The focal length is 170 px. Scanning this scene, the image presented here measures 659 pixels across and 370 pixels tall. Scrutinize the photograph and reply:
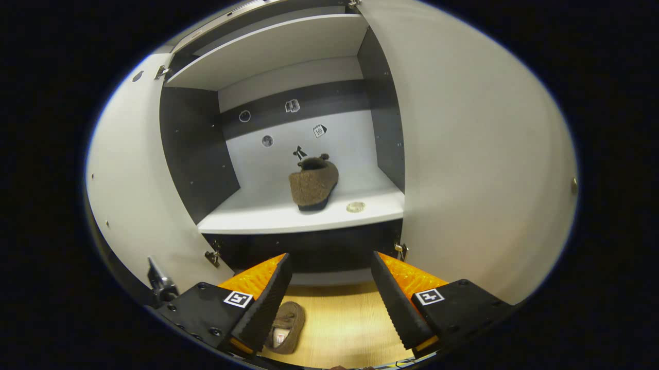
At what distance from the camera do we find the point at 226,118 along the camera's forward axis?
43.9 centimetres

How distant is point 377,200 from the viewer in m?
0.298

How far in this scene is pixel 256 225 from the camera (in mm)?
275

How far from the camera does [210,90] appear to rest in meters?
0.351

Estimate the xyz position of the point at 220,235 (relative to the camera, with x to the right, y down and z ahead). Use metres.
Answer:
(-0.297, 0.145, 0.358)

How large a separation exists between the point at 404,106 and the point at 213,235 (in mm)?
497

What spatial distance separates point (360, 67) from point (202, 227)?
0.657m

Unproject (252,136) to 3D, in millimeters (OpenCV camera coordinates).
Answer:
(-257, -194, 475)

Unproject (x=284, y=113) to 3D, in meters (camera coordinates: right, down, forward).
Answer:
(-0.139, -0.261, 0.445)

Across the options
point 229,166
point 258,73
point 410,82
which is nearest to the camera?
point 410,82

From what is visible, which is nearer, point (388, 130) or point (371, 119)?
point (388, 130)

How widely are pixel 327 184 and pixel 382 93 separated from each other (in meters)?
0.252

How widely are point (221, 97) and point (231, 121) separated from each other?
126 millimetres

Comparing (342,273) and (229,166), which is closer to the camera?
(342,273)

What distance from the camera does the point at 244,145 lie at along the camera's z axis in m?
0.486

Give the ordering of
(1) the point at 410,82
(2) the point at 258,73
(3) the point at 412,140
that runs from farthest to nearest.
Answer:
1. (2) the point at 258,73
2. (3) the point at 412,140
3. (1) the point at 410,82

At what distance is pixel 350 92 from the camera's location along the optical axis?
0.414 meters

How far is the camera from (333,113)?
447 mm

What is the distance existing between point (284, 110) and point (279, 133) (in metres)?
0.087

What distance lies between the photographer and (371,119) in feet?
1.482

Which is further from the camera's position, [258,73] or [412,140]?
[258,73]

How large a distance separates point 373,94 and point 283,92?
0.270m

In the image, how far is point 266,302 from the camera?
0.069m
